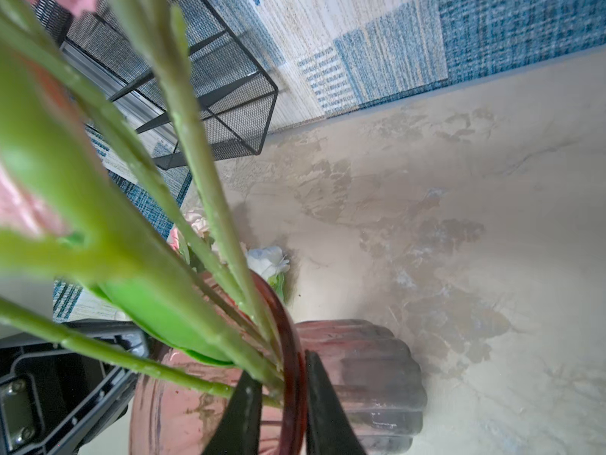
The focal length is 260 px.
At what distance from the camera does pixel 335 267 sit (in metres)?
0.338

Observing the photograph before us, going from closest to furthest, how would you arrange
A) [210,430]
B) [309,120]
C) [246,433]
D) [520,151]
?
[246,433] → [210,430] → [520,151] → [309,120]

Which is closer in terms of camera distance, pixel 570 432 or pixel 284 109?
pixel 570 432

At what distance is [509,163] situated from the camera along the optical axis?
28.0cm

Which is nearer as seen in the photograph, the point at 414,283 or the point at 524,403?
the point at 524,403

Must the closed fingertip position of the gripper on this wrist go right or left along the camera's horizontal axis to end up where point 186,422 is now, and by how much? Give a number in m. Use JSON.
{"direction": "left", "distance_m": 0.050}

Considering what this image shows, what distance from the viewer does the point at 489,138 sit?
11.82 inches

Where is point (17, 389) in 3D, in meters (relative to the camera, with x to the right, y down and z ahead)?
(-0.142, 0.075, 0.117)

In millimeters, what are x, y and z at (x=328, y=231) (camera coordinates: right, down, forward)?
(34, 6, 366)

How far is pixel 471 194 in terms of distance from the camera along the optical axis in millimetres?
287

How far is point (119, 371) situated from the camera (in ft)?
0.401

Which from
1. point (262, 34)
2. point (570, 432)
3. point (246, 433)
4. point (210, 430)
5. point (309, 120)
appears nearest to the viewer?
point (246, 433)

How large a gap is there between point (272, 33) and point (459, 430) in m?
0.488

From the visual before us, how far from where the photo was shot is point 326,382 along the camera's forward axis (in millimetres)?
79

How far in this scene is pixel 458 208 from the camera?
28.8 cm

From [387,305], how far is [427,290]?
43 mm

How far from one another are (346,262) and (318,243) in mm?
53

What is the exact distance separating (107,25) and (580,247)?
0.677m

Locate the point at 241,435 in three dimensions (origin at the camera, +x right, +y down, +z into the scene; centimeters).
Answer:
(-1.5, 4.6, 6.0)

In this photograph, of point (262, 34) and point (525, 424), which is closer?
point (525, 424)

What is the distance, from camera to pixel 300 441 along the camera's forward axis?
3.05 inches

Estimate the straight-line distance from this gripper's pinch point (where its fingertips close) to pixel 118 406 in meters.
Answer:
0.104

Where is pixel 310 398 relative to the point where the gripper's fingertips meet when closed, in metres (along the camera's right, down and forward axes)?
(0.010, -0.004, -0.021)

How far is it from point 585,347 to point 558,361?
0.020m

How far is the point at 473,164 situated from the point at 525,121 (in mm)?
62

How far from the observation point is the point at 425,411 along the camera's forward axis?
0.776 ft

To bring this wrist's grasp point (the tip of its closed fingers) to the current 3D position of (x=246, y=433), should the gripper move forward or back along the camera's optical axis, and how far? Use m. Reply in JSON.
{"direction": "back", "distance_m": 0.034}
